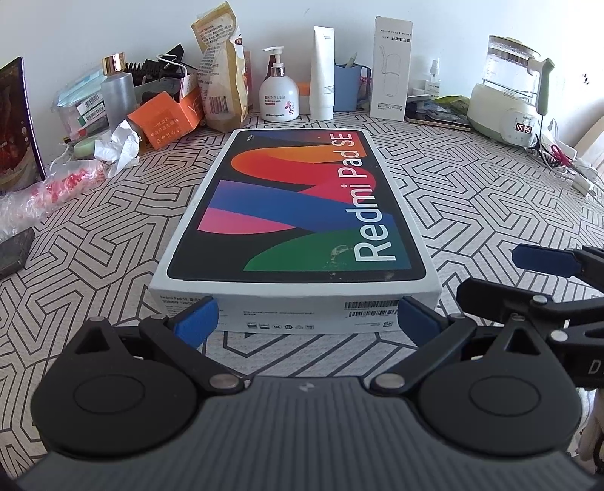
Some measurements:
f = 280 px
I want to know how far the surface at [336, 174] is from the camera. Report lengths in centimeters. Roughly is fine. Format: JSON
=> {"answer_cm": 25}
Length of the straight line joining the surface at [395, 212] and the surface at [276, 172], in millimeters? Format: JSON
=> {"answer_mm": 112}
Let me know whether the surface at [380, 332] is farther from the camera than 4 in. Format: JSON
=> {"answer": true}
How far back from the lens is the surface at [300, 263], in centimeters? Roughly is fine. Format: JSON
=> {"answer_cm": 16}
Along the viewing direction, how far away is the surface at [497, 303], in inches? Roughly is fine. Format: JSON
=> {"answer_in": 4}
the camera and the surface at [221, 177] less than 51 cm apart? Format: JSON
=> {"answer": true}
